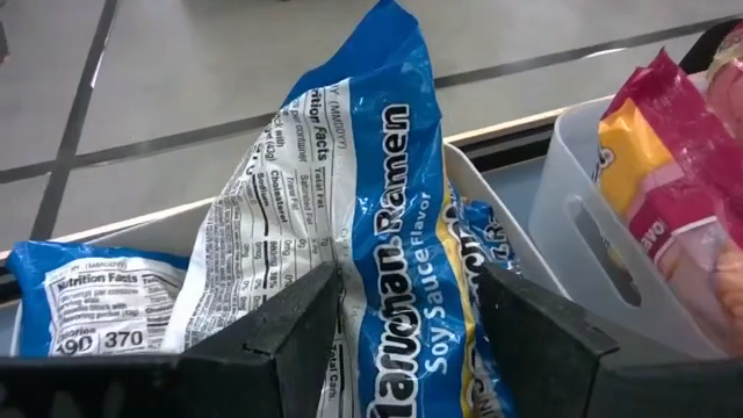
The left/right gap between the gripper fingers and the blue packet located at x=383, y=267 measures 8 mm to the left.
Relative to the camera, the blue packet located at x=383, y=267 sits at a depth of 101 mm.
